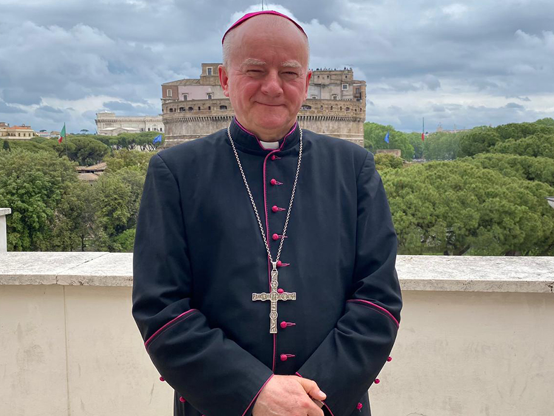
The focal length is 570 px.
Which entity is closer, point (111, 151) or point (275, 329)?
point (275, 329)

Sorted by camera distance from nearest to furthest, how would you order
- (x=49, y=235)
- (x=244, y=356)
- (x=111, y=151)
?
(x=244, y=356)
(x=49, y=235)
(x=111, y=151)

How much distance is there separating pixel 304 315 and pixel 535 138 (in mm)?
27107

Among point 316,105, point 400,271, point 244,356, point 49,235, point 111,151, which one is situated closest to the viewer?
point 244,356

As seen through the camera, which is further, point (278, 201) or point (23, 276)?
point (23, 276)

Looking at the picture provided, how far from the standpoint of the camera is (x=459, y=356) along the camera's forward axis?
1868 mm

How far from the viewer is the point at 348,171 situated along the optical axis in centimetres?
127

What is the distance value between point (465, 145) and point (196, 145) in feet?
105

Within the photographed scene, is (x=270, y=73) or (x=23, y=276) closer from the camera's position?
(x=270, y=73)

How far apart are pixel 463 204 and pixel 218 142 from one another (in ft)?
57.0

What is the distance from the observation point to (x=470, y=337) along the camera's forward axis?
185 centimetres

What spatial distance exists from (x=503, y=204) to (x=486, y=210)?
518mm

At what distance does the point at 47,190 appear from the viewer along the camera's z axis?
2381 cm

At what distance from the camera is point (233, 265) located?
1153mm

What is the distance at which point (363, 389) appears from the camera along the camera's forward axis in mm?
1136

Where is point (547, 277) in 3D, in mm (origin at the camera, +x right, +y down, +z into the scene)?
(852, 218, 1793)

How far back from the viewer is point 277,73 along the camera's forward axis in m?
1.14

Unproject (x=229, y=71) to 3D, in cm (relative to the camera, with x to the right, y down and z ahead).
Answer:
(-10, -29, 119)

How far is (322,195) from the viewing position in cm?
123

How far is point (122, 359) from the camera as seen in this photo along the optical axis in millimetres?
1931

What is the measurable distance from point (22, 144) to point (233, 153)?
45.9m

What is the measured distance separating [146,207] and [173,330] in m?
0.26

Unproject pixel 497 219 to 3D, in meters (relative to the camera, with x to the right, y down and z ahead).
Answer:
(6.63, 0.35, 17.09)
